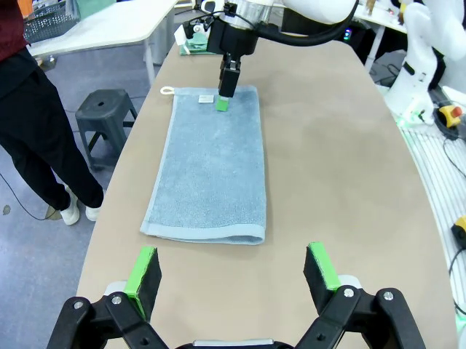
If the photo were cut vertically halfway between the white label @ <204, 98> and the grey stool @ <100, 114>, would the grey stool @ <100, 114> be on the right or left piece?
A. left B. right
A
To get the white label @ <204, 98> sliding away from the grey stool @ <100, 114>, which side of it do I hit, left or right, camera view?
A. left B. right
A
If the basket @ <49, 22> is the target, which direction of camera turn would correct the aim, left or right?
A. left B. right
A
If the white label @ <204, 98> is ranked as less distant from the camera than the grey stool @ <100, 114>, is that ranking wrong or correct?
A. correct B. wrong
A
